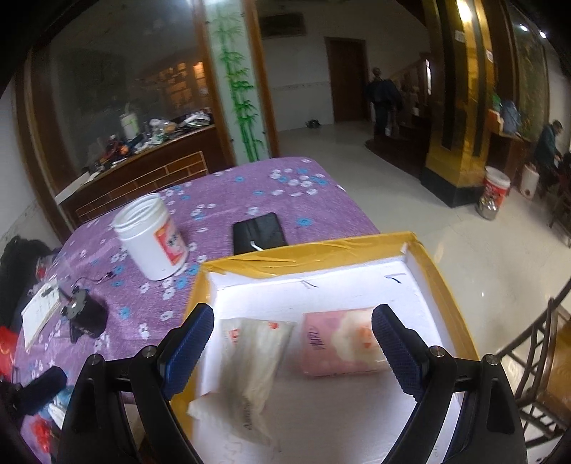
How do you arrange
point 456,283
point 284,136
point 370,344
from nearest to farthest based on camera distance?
1. point 370,344
2. point 456,283
3. point 284,136

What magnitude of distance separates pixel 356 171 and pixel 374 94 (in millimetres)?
1151

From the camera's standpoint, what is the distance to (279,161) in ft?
1.823

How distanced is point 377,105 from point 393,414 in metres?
3.154

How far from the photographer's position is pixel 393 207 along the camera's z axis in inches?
63.25

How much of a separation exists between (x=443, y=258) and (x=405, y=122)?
241.6 centimetres

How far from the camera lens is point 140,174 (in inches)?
35.35

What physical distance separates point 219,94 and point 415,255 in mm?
1099

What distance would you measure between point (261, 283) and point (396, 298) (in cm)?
14.4

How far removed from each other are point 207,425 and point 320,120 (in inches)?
186.40

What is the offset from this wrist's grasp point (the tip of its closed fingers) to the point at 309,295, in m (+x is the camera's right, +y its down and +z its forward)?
(0.018, 0.014, 0.090)

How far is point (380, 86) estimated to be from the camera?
6.669 ft

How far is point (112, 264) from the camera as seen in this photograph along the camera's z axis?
12.94 inches

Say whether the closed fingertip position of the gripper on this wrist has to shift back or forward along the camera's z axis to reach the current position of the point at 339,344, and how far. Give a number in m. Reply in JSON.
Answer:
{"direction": "forward", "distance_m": 0.024}

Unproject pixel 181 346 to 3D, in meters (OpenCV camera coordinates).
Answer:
(-0.044, 0.041, 0.075)

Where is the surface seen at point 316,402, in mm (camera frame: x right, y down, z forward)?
(20, 124, 141)

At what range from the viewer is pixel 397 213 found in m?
1.544

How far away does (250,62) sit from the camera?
851mm

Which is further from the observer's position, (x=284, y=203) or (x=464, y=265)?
(x=464, y=265)

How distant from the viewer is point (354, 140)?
120.38 inches

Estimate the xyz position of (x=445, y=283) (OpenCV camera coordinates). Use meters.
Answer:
(0.132, 0.032, 0.153)

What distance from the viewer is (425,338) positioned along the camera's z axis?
0.160 metres

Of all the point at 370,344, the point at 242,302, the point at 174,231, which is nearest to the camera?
the point at 370,344

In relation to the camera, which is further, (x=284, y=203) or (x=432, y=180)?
(x=432, y=180)

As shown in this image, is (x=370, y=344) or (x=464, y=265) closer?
(x=370, y=344)

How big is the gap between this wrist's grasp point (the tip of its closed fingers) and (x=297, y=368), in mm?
77

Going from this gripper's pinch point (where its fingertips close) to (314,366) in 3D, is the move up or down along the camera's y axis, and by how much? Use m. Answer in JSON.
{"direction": "down", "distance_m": 0.053}
